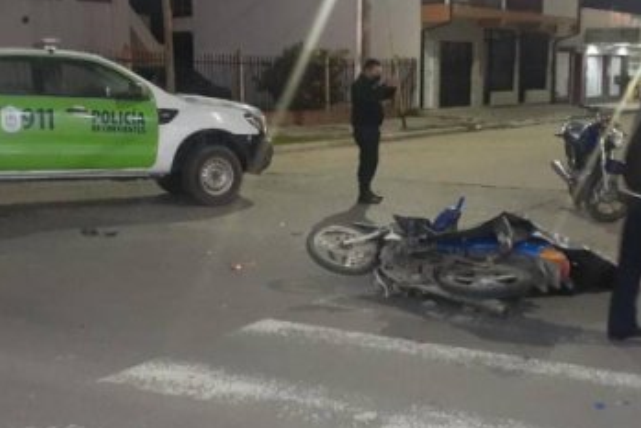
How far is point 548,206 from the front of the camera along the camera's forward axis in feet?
37.0

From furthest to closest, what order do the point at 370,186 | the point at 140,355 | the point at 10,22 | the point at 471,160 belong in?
the point at 10,22 > the point at 471,160 > the point at 370,186 > the point at 140,355

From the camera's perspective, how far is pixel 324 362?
5.48 metres

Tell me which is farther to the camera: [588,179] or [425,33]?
[425,33]

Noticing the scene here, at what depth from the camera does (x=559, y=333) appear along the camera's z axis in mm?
6065

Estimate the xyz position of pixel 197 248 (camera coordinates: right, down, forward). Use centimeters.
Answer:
(-116, 33, 876)

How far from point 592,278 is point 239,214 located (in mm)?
4916

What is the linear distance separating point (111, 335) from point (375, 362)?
175 cm

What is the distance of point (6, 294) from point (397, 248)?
2.97 meters

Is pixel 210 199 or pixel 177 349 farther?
pixel 210 199

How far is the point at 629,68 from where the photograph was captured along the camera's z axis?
43058mm

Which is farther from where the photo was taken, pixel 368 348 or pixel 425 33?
pixel 425 33

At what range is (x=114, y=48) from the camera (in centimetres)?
3107

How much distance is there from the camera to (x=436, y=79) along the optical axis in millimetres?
31137

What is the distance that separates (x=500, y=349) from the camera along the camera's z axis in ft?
18.7

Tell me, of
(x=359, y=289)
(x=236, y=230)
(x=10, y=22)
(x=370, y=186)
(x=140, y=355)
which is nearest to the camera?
(x=140, y=355)

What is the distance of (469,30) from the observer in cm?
3272

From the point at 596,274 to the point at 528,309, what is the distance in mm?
605

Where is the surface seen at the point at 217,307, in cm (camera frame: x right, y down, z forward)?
(-74, 67, 670)

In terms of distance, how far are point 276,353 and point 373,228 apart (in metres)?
1.95

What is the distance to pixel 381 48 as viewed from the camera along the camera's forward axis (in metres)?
29.7

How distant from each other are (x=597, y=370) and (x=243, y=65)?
23.2 metres

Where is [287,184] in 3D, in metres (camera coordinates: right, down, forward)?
(-0.47, -0.42, 13.25)
